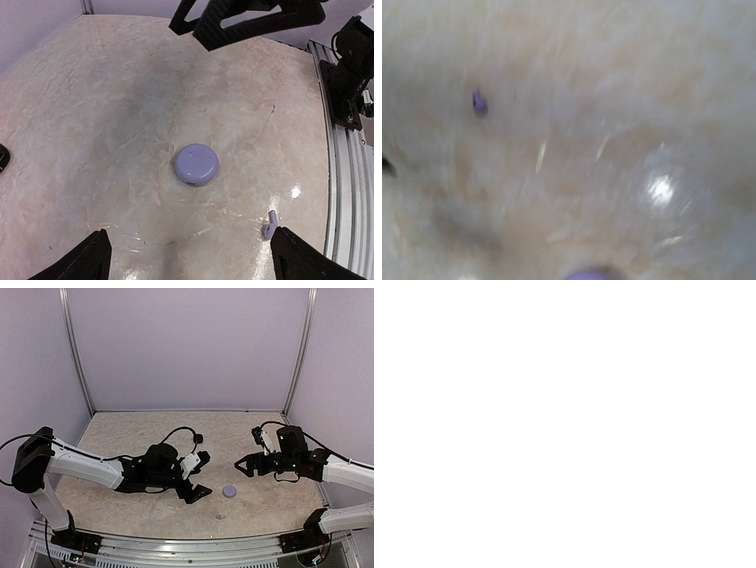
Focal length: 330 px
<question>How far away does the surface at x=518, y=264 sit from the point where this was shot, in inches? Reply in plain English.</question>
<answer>Looks like 10.0 inches.</answer>
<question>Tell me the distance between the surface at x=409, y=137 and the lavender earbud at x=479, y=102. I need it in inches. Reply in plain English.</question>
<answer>Somewhere around 4.2 inches.</answer>
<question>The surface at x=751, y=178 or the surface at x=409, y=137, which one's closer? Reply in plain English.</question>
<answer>Closer: the surface at x=751, y=178</answer>
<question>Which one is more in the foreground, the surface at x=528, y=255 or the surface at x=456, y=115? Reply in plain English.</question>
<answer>I'd say the surface at x=528, y=255.</answer>
